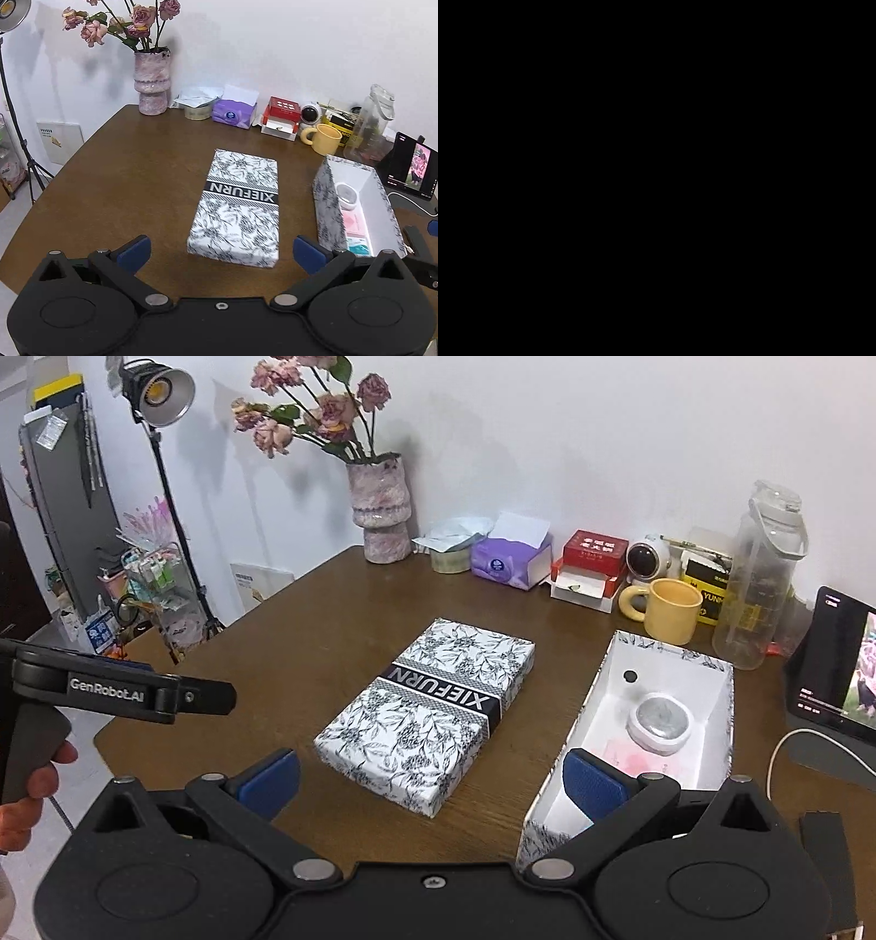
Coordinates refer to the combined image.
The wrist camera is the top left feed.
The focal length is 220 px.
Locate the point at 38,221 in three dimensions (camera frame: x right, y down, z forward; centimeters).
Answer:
(-40.5, 9.4, 36.6)

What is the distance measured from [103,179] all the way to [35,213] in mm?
201

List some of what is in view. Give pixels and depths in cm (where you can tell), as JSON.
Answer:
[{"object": "green packet", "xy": [359, 245], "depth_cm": 37.4}, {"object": "yellow mug", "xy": [325, 138], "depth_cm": 61.5}, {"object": "box lid", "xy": [240, 210], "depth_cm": 40.9}, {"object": "pink packet", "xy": [355, 221], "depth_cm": 42.7}, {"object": "tablet", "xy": [412, 167]}, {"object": "brown table", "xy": [121, 177], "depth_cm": 49.5}]

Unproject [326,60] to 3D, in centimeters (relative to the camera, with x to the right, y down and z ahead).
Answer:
(35.2, -38.9, 59.1)

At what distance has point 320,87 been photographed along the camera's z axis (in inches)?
25.89

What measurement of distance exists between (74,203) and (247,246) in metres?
0.38

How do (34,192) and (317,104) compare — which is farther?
(34,192)

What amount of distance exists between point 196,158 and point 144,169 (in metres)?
0.14

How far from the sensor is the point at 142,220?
1.350 feet

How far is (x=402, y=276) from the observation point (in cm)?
5.9

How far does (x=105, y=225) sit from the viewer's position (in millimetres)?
392

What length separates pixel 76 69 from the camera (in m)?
0.75

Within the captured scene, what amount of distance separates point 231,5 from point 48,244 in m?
0.80

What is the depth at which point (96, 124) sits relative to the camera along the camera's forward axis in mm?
919

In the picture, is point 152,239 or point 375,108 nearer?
point 152,239

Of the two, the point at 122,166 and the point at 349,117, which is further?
the point at 349,117

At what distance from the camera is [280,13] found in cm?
52.5

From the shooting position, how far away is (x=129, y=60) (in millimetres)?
712
